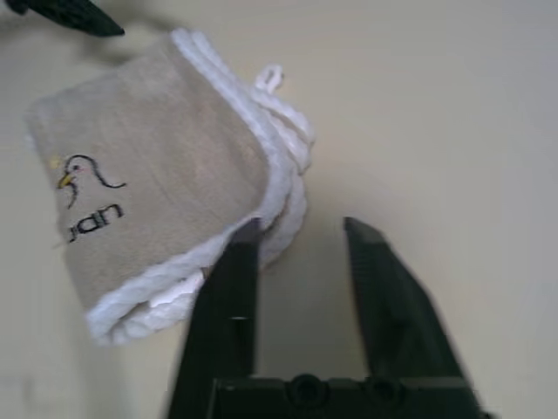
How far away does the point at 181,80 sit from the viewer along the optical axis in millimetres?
219

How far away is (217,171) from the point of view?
0.179m

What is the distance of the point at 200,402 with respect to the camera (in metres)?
0.060

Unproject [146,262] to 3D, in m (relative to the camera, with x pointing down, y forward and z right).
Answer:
(0.024, 0.152, -0.057)

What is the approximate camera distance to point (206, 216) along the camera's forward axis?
16.4 cm

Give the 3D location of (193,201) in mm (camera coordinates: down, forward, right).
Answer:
(-4, 169, -40)

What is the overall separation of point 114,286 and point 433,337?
0.126 m

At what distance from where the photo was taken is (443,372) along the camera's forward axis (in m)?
0.067

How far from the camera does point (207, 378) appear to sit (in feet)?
0.214

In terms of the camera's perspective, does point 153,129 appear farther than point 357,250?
Yes

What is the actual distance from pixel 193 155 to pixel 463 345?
155mm

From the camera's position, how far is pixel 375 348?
92 millimetres

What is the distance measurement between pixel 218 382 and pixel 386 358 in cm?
4.7

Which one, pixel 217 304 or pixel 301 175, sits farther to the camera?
pixel 301 175

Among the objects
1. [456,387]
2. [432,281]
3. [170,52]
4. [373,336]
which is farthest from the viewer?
[170,52]

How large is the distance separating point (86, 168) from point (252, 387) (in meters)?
0.167

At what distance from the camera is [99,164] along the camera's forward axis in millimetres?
185

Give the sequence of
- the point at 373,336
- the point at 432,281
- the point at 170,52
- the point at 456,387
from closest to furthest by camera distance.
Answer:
the point at 456,387
the point at 373,336
the point at 432,281
the point at 170,52

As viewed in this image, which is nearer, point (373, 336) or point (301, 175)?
point (373, 336)

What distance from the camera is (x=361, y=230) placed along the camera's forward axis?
0.115 m

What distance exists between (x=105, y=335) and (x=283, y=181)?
112 mm

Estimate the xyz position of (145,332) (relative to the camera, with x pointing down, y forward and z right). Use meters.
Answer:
(0.059, 0.163, -0.062)

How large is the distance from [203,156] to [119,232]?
0.057 meters
